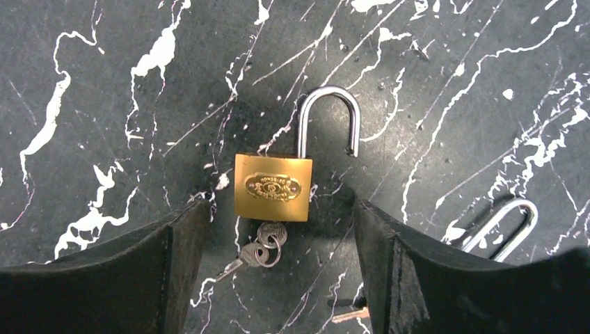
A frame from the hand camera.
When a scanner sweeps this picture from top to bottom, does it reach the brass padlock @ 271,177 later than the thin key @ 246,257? no
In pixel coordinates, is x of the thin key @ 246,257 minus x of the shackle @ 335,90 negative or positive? negative
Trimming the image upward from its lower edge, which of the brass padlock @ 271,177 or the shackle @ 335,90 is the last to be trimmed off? the shackle
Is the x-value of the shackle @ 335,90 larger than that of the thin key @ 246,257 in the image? yes
